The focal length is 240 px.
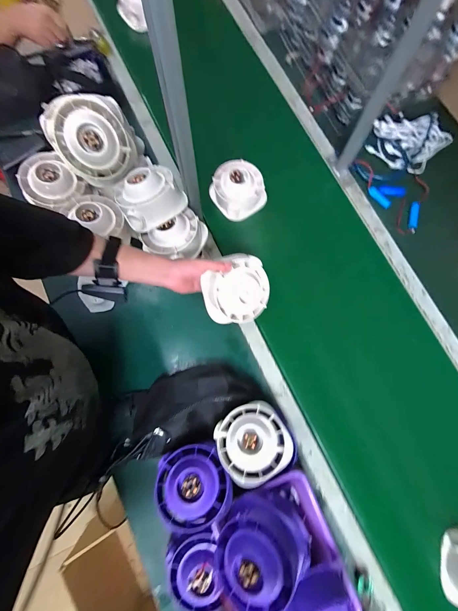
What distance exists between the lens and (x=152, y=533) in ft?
1.548

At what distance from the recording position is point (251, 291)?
513 mm

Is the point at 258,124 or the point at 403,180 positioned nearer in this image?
the point at 403,180

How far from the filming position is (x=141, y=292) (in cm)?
62.9

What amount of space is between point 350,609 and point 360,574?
0.377ft

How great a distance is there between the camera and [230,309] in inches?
19.96

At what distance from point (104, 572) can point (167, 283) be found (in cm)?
128.5

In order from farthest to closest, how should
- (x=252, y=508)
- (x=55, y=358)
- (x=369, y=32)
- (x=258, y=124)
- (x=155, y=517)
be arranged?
(x=258, y=124) > (x=369, y=32) > (x=155, y=517) > (x=252, y=508) > (x=55, y=358)

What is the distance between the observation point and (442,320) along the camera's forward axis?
589 mm

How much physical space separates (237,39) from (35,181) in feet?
2.668

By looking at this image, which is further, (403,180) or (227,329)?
(403,180)

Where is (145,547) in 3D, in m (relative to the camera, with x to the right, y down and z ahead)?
(-0.170, 0.499, 0.465)

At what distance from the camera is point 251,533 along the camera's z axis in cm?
34.9

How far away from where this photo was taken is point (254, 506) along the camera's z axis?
38.9 cm

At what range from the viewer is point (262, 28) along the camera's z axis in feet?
2.805

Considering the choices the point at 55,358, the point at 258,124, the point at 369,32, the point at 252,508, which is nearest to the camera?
the point at 55,358

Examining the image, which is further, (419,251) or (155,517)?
(419,251)

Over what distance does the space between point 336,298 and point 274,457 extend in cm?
56.2

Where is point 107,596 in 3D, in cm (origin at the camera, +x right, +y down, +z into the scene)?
(-45.6, 110.0, 84.7)

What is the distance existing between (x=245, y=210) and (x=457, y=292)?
0.624 meters

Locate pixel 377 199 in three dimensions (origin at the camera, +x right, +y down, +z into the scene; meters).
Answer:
(0.411, -0.285, 0.682)

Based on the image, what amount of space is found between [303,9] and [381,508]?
4.263 feet

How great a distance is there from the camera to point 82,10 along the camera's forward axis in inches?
35.39
